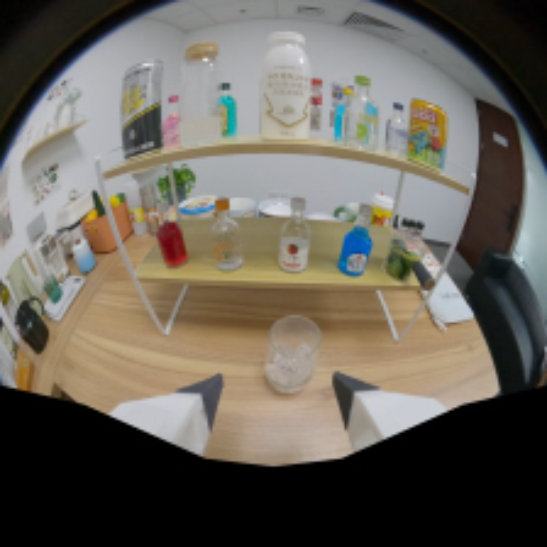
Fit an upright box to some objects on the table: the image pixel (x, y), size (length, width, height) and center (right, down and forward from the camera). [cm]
- clear glass cup: [294, 340], [7.1, 6.6, 13.6], [2.4, 12.6, 27.8] cm

